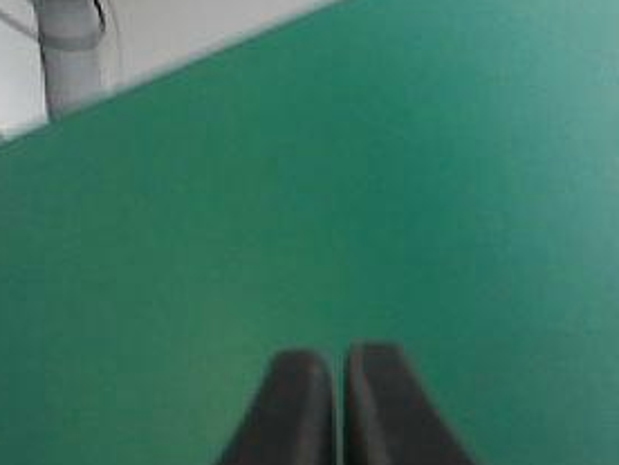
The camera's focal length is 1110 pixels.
Depth reading at pixel (189, 23) (m)? Leave out the unit. 1.724
Depth reading at pixel (252, 86) (m)? Leave out the unit. 0.569
Depth reading at pixel (321, 68) (m)? Leave out the unit. 0.554
Depth reading at pixel (153, 216) (m)? Leave out the unit. 0.550
Depth reading at pixel (171, 268) (m)? Leave out the unit. 0.525
Depth reading at pixel (478, 158) (m)? Leave out the unit. 0.481
Estimate the real-world distance between pixel (153, 216) and pixel (135, 124). (Unit: m) Leave out the unit. 0.068
Compute the norm of the vector from pixel (252, 86) to pixel (171, 268). (Unit: m) Leave out the unit. 0.108
